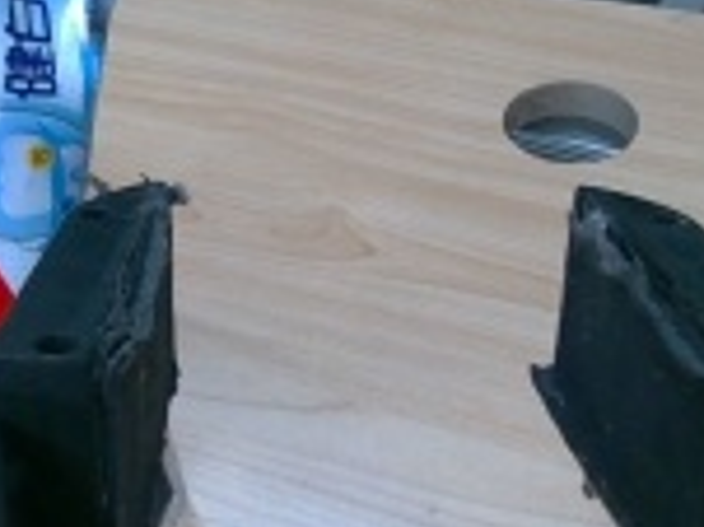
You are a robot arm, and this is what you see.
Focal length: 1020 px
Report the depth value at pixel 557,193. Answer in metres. approx. 0.364 m
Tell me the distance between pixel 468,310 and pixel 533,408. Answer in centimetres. approx. 4.2 cm
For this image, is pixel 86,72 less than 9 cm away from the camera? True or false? false
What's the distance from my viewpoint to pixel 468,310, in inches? approx. 13.0 in
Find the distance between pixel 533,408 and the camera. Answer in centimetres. approx. 30.3 cm
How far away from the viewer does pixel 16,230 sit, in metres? approx. 0.198 m
